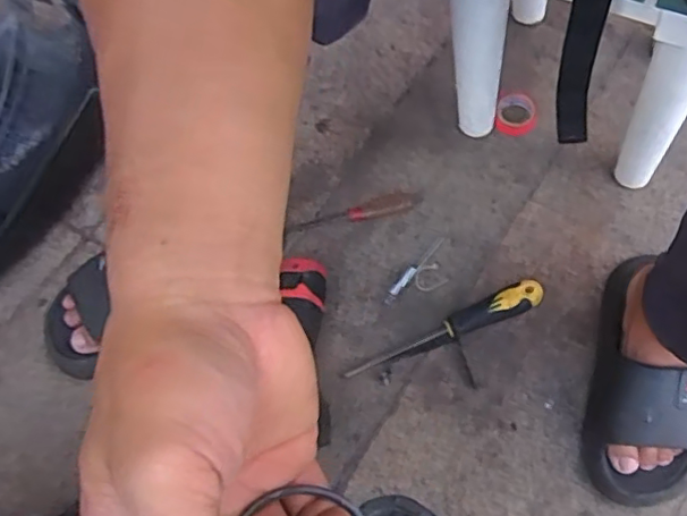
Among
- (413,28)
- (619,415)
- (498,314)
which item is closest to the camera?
(619,415)

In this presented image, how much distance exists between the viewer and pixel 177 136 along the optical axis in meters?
0.245

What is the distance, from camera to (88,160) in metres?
0.831

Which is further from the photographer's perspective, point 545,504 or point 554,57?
point 554,57

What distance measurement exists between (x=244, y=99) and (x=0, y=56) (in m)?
0.749

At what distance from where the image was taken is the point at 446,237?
739 mm

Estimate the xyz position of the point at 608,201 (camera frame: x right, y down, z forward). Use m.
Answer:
(0.308, -0.067, 0.729)

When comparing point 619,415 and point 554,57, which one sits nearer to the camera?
point 619,415

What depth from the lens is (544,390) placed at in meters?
0.644

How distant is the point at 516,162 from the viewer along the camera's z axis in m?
0.766

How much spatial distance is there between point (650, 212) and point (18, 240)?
700 millimetres

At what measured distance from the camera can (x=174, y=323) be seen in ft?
0.710

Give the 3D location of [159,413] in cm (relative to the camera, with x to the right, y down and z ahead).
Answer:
(-5.1, 4.5, 19.8)

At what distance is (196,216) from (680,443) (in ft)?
1.721

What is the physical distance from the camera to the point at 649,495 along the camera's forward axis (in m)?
0.566

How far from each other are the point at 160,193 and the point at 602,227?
595 mm

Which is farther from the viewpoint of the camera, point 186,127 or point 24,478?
point 24,478

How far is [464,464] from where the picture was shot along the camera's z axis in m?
0.621

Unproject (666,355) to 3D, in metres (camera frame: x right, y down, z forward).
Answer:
(0.298, 0.089, 0.561)

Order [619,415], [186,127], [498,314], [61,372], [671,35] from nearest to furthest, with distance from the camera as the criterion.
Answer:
1. [186,127]
2. [671,35]
3. [619,415]
4. [498,314]
5. [61,372]

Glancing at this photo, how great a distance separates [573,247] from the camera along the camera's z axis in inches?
27.95

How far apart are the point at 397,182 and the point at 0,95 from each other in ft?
1.574

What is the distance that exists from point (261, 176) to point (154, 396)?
0.094 meters
